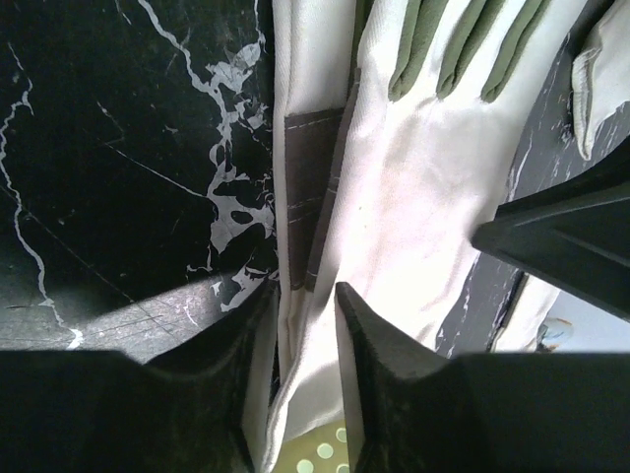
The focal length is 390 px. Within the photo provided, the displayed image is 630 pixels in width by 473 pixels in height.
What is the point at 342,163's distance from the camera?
0.434ft

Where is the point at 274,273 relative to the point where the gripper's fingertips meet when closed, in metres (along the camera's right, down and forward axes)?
(-0.013, -0.004, 0.015)

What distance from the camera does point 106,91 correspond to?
0.315 feet

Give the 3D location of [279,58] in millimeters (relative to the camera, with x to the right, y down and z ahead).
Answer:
(-9, -56, 119)

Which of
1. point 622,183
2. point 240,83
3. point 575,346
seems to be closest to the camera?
point 240,83

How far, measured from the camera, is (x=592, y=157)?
444 mm

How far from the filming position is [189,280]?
13.7 centimetres

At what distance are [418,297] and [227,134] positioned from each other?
130 mm

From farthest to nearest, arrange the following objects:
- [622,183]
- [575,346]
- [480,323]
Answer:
[575,346]
[480,323]
[622,183]

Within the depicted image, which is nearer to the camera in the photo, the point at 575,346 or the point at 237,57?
the point at 237,57

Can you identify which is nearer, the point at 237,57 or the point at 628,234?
the point at 237,57

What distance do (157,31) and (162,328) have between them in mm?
95

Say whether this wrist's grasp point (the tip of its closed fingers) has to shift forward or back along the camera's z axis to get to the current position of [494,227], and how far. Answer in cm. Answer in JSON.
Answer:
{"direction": "forward", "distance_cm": 4.2}

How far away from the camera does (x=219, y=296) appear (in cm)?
14.9

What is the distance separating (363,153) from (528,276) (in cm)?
39.8

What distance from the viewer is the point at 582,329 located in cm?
71.8

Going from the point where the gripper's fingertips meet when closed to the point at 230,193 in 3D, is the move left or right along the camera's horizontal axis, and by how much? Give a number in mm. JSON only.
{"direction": "left", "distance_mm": 26}

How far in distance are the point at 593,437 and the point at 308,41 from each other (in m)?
0.119

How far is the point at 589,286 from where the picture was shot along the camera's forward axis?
0.610ft

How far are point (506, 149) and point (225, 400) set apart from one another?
0.622ft

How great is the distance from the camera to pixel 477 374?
33 mm

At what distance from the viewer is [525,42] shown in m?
0.173

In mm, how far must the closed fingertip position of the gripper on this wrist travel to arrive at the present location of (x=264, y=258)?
22

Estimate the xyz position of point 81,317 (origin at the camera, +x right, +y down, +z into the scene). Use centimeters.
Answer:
(-6.8, 2.4, 11.6)

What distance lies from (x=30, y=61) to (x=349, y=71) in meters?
0.092

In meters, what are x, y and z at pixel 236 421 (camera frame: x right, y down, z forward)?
(-0.012, 0.032, 0.067)

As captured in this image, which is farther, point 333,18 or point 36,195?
point 333,18
